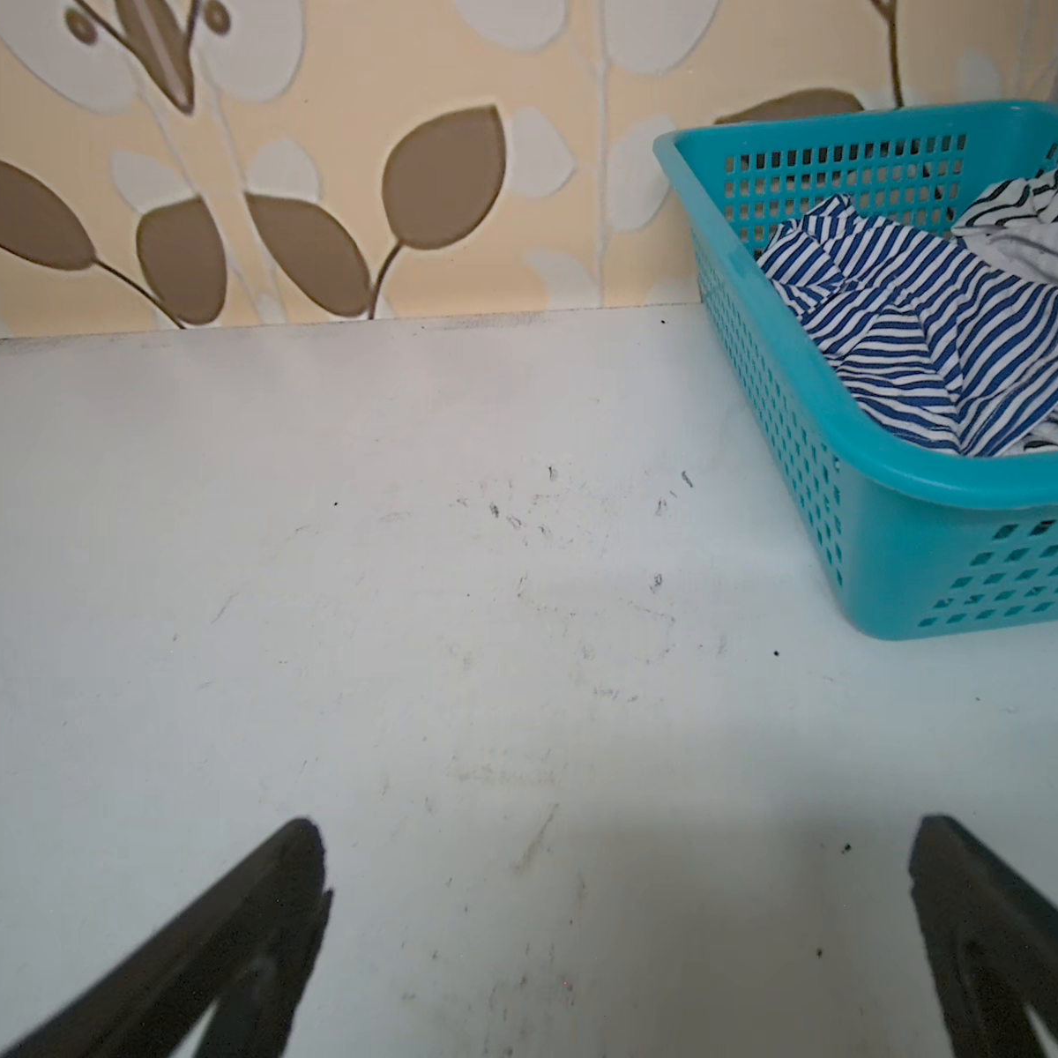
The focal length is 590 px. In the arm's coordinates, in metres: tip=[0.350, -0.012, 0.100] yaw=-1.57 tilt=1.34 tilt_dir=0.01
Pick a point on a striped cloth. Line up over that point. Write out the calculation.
Striped cloth: pixel (958, 346)
Going straight down, the gripper lands at: (620, 1008)
Error right in the picture ≈ 0.180 m
Error up in the picture ≈ 0.244 m
Picture right, in the arm's axes = (cos(yaw), sin(yaw)) = (cos(-1.57), sin(-1.57)) = (0.001, -1.000)
Picture up, in the arm's axes = (-sin(yaw), cos(yaw)) = (1.000, 0.001)
Move = error right × picture right + error up × picture up = 0.180 × (0.001, -1.000) + 0.244 × (1.000, 0.001) = (0.244, -0.180) m
Target = tip + move = (0.350, -0.012) + (0.244, -0.180) = (0.594, -0.192) m
Length of the move = √(0.244² + (-0.180)²) = 0.303 m
Lined up already (within 0.02 m)? 0.303 ≥ 0.02, so no
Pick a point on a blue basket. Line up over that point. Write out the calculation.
Blue basket: pixel (958, 545)
Going straight down, the gripper lands at: (620, 1008)
Error right in the picture ≈ 0.103 m
Error up in the picture ≈ 0.087 m
Picture right, in the arm's axes = (cos(yaw), sin(yaw)) = (cos(-1.57), sin(-1.57)) = (0.001, -1.000)
Picture up, in the arm's axes = (-sin(yaw), cos(yaw)) = (1.000, 0.001)
Move = error right × picture right + error up × picture up = 0.103 × (0.001, -1.000) + 0.087 × (1.000, 0.001) = (0.087, -0.103) m
Target = tip + move = (0.350, -0.012) + (0.087, -0.103) = (0.437, -0.115) m
Length of the move = √(0.087² + (-0.103)²) = 0.135 m
Lined up already (within 0.02 m)? 0.135 ≥ 0.02, so no
